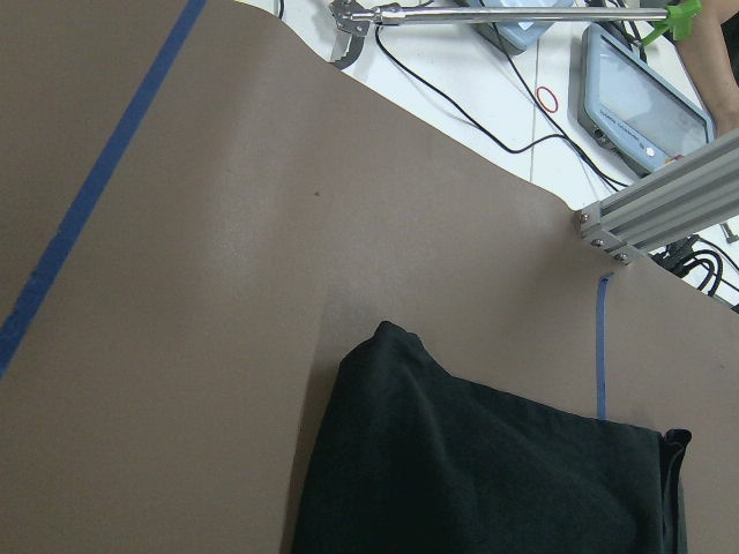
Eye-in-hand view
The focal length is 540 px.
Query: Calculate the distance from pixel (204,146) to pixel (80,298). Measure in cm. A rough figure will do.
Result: 12
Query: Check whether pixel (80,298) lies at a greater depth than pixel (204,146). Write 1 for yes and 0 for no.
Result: 0
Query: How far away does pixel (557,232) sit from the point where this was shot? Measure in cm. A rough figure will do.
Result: 48
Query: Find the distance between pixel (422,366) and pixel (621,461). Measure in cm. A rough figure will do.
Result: 20
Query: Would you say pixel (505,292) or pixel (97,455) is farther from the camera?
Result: pixel (505,292)
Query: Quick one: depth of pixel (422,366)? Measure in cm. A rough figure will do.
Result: 33
